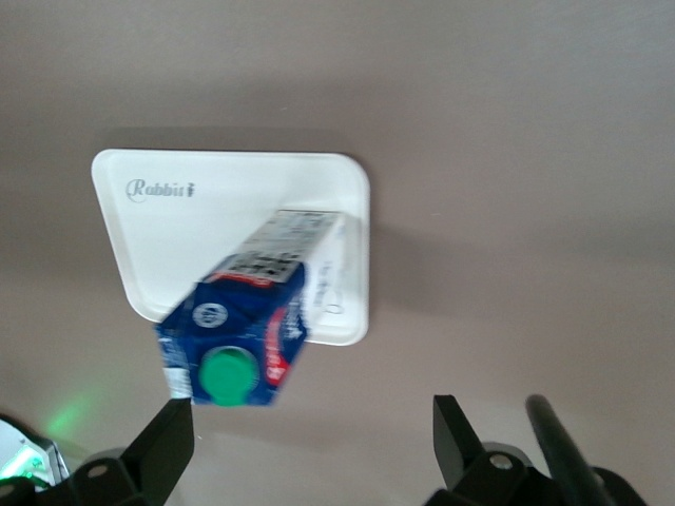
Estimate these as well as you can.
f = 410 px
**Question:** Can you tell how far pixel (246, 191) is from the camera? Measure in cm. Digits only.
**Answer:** 42.1

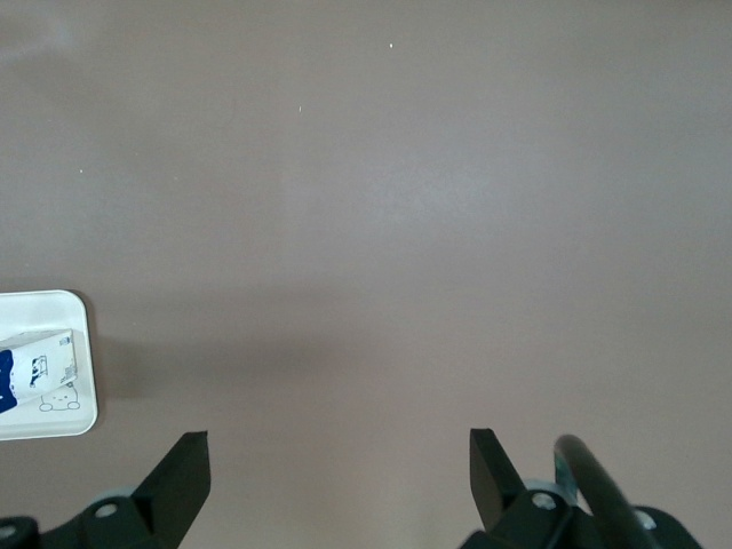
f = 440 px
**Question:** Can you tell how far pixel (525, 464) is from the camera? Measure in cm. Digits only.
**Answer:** 69.8

